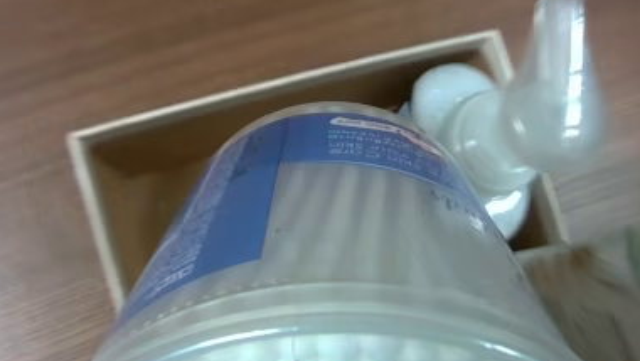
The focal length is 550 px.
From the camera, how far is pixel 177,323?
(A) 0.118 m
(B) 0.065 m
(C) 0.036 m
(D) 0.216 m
(B) 0.065 m
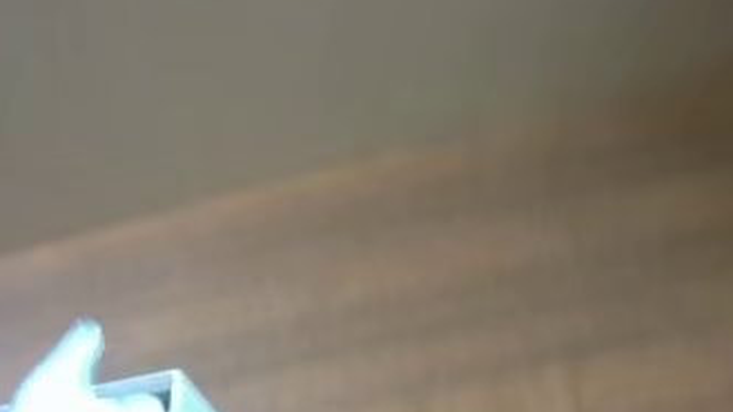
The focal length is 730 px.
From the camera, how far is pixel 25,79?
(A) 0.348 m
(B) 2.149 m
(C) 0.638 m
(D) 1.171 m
(C) 0.638 m
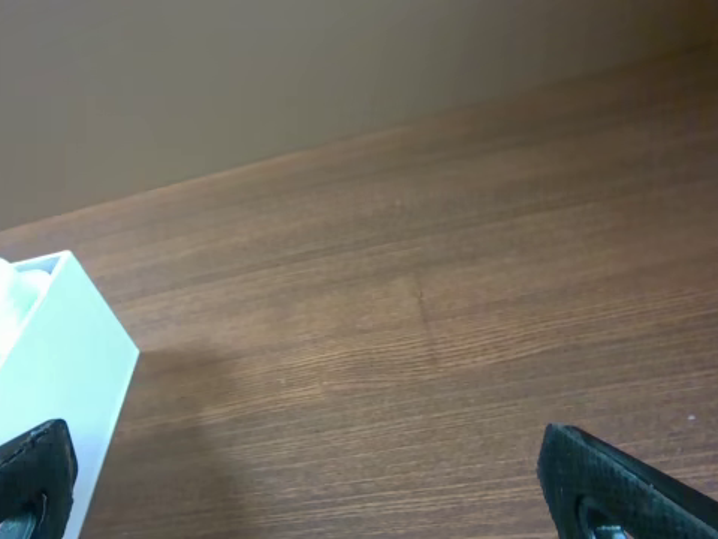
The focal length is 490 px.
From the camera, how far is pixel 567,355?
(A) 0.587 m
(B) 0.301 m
(B) 0.301 m
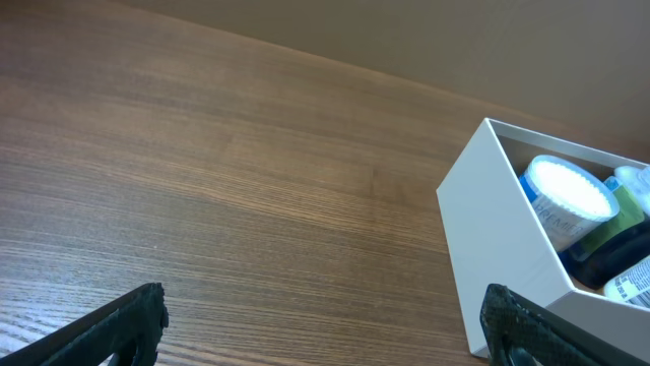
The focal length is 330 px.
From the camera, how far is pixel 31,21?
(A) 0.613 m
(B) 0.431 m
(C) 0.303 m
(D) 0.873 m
(B) 0.431 m
